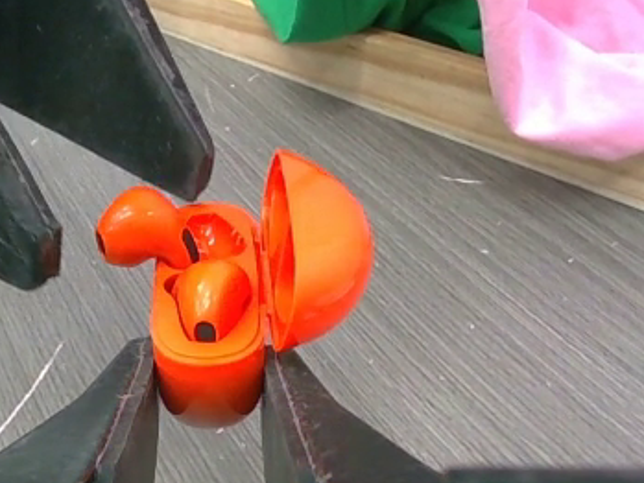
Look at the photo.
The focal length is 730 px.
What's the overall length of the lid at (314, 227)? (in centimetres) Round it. 3 cm
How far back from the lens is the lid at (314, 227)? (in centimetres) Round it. 12 cm
